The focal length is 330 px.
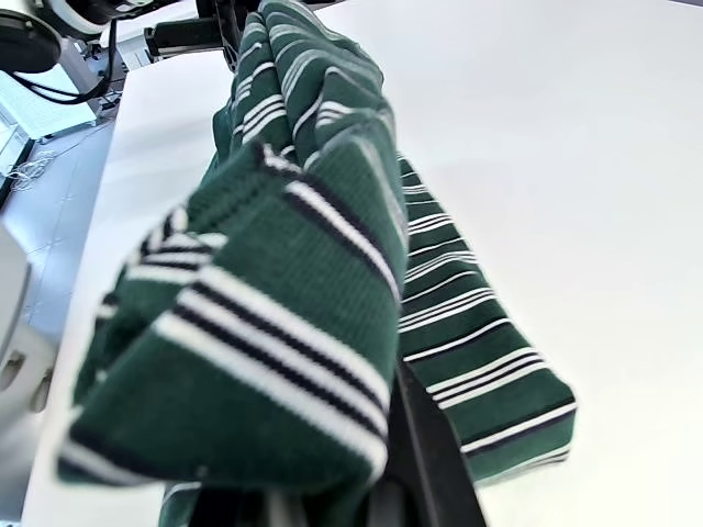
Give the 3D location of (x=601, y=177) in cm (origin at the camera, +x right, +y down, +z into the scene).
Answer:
(18.0, -8.0, 23.6)

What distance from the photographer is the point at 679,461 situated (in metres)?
0.137

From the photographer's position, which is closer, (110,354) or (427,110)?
(110,354)

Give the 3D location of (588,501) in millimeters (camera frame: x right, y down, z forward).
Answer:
(98, 86, 135)

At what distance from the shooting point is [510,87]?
0.328 metres

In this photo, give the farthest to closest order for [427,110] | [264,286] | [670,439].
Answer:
[427,110] → [670,439] → [264,286]

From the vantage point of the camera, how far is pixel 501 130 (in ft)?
0.952

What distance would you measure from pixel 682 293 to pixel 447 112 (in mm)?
242

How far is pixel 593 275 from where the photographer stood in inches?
7.62

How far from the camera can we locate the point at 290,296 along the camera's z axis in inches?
2.42

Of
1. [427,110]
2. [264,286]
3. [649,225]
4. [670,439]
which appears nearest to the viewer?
[264,286]

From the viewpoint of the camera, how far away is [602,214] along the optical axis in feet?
0.713

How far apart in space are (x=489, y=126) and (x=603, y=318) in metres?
0.199

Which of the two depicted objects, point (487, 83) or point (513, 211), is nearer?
point (513, 211)

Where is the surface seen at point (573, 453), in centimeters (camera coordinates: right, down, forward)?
(9.8, 7.1, 14.4)

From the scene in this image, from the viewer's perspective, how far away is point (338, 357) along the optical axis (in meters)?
0.062

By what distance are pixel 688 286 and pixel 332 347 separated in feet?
0.734

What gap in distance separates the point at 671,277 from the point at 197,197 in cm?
24.2

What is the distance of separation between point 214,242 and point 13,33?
367 millimetres

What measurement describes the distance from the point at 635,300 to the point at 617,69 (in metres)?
0.273

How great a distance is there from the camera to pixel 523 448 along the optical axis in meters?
0.141

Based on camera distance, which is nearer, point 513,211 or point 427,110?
point 513,211

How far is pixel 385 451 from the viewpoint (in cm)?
6.1
